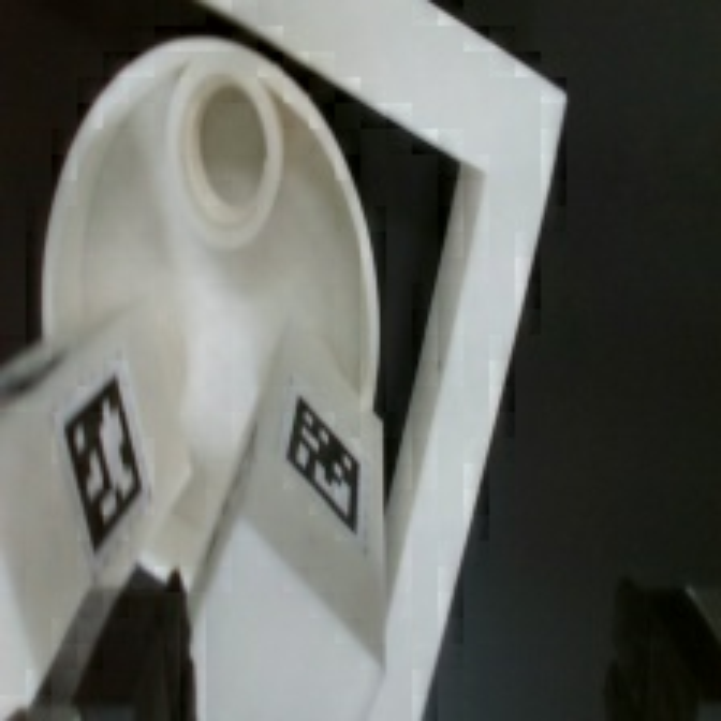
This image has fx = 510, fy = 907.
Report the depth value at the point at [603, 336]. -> Depth: 20.3 centimeters.
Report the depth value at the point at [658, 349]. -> Depth: 20.6 centimeters.
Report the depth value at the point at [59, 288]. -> Depth: 15.8 centimeters.
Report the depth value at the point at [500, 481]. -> Depth: 20.8 centimeters.
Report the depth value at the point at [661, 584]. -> Depth: 22.3 centimeters.
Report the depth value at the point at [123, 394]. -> Depth: 13.7 centimeters.
